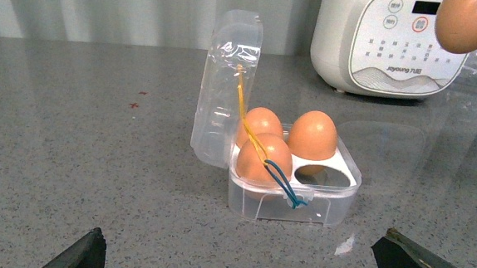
**Say which of the box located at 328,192 and the egg located at 262,120 is closer to the gripper's fingertips.**
the box

